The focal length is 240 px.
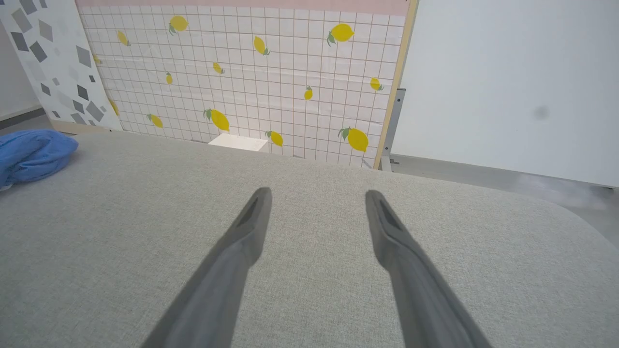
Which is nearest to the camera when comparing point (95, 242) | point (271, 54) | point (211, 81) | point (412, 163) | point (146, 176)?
point (95, 242)

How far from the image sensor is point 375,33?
72.7 centimetres

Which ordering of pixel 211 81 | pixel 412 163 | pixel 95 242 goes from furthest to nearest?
pixel 412 163 → pixel 211 81 → pixel 95 242

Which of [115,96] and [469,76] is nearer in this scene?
[469,76]

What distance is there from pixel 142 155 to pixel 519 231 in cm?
61.7

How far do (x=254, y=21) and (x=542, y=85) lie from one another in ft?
3.353

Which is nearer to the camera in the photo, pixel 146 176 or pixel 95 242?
pixel 95 242

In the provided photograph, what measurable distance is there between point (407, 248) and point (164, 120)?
1.271 metres

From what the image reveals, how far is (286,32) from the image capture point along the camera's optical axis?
0.782 metres

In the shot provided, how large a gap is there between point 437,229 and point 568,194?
1166 mm

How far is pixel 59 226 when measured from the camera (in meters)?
0.282

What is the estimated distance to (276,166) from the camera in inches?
16.81

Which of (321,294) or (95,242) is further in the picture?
(95,242)

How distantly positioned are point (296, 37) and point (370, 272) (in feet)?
2.553

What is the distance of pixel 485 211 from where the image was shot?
349mm

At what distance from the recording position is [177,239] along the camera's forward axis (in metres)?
0.272

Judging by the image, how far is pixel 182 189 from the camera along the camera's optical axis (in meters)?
0.352

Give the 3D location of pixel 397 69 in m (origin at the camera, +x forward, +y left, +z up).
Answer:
(0.764, -0.284, 0.333)

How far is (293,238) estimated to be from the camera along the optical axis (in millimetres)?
283

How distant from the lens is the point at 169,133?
1.133m

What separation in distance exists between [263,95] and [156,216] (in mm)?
710

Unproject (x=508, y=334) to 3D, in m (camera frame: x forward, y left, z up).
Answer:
(0.202, -0.176, -0.142)

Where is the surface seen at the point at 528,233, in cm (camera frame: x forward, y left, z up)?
(31.3, -29.6, -8.2)
